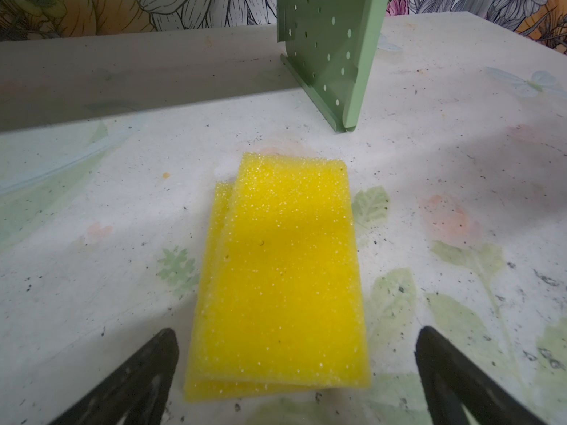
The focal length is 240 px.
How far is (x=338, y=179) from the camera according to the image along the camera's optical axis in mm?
148

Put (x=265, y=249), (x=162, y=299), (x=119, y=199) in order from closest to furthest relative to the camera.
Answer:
1. (x=265, y=249)
2. (x=162, y=299)
3. (x=119, y=199)

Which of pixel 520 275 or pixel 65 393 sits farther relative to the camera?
pixel 520 275

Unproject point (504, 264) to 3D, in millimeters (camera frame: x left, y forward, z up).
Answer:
(-157, 164, -34)

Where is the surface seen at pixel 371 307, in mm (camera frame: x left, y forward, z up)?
(-54, 148, -54)

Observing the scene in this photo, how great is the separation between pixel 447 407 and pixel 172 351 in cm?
9.7

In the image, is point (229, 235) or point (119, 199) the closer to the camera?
point (229, 235)

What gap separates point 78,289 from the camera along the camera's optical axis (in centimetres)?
15.5

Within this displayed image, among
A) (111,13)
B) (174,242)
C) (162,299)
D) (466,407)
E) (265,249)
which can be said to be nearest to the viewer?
(466,407)

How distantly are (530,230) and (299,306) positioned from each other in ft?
0.671

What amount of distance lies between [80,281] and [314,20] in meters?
0.288

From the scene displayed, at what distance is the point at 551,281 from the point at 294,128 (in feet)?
0.757

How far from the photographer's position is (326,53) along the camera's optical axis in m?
0.246

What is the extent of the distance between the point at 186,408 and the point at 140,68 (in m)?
0.347

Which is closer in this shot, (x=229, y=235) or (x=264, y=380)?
(x=264, y=380)

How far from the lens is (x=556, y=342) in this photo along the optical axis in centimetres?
13.7

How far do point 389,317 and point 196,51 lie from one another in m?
0.385

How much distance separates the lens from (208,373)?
9.3cm

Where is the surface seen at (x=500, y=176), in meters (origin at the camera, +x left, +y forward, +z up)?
(-0.203, 0.215, 0.031)

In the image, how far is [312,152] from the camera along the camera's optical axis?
0.228 metres

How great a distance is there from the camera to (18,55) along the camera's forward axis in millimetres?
324

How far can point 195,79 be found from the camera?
0.984ft

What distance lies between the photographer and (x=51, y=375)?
5.13 inches
